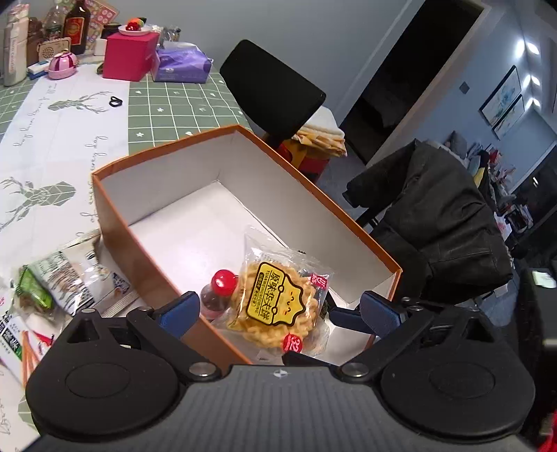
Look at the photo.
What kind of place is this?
A cluttered room with a table

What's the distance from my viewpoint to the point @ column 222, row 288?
208 millimeters.

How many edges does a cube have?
A cube has twelve edges.

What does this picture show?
A black gripper reaches into an open box holding a clear-wrapped package with a yellow label, on a table with other packages and household items around it.

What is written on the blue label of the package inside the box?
The label on that package is yellow, not blue.

